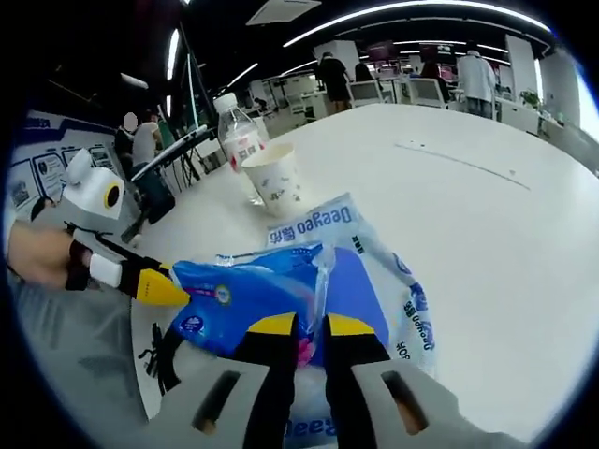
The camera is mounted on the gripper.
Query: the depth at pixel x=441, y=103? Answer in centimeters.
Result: I'd estimate 160.2cm.
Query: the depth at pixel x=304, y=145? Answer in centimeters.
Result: I'd estimate 48.9cm.
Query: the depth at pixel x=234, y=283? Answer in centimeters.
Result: I'd estimate 14.1cm.
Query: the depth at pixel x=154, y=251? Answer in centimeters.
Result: I'd estimate 29.7cm.
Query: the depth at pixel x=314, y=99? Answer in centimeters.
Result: I'd estimate 366.2cm.
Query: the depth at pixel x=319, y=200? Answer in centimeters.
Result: I'd estimate 26.8cm.
